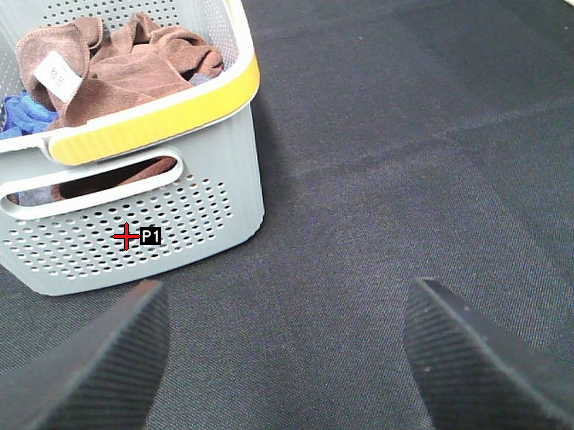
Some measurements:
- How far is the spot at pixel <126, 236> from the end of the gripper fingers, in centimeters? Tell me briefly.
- Roughly 26.9 centimetres.
